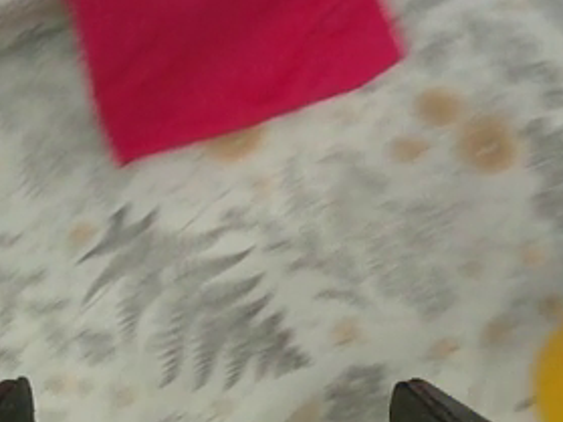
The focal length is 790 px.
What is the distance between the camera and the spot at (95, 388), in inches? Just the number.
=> 18.4
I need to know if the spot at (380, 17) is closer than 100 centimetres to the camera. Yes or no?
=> yes
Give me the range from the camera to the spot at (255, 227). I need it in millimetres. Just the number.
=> 512
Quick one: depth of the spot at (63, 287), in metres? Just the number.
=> 0.486
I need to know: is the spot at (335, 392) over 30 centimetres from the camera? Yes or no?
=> yes
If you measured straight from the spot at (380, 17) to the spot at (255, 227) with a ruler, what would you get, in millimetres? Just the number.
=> 166
